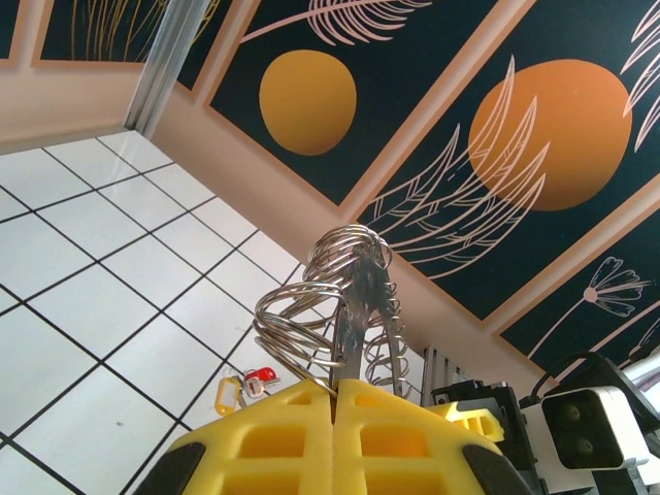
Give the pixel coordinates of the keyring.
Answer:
[356,299]

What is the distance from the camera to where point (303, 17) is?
2.165 ft

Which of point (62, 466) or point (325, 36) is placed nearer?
point (62, 466)

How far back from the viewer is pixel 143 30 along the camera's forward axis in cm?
66.3

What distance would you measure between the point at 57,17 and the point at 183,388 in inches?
19.37

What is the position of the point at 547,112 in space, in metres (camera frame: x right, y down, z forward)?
(0.334, -0.208, 0.616)

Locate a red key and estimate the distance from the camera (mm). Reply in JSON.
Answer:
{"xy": [263, 376], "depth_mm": 521}

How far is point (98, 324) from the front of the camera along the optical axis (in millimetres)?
445

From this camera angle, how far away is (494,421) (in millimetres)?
256

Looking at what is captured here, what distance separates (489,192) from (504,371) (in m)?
0.368

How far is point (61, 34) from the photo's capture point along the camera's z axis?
1.764 ft

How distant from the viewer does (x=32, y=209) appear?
0.499 meters

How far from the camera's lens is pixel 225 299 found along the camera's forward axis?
0.585 metres

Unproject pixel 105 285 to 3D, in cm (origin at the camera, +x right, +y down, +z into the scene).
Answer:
(-26.6, 4.2, 48.5)

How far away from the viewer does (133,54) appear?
67.8 cm

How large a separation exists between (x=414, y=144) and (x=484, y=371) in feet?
1.551

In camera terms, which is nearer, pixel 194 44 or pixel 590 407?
pixel 590 407

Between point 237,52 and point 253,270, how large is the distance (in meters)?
0.385

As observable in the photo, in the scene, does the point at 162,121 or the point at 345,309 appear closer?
the point at 345,309

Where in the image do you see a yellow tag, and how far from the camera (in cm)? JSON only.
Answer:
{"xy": [227, 395], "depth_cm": 47.4}
